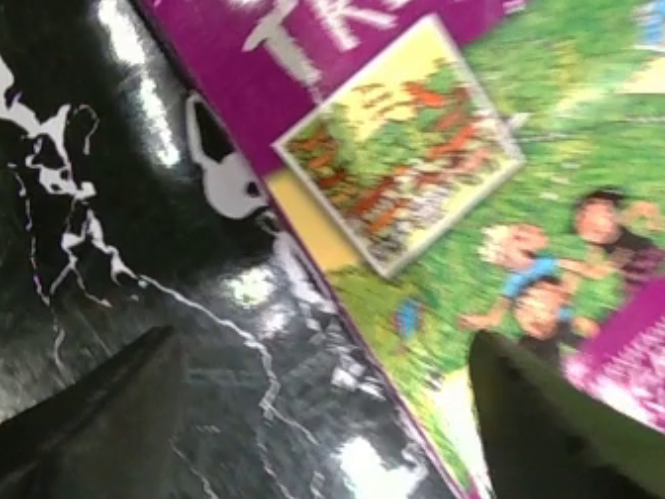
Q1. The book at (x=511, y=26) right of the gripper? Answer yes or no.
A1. Yes.

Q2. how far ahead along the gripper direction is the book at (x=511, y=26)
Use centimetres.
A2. Roughly 5.0 cm.

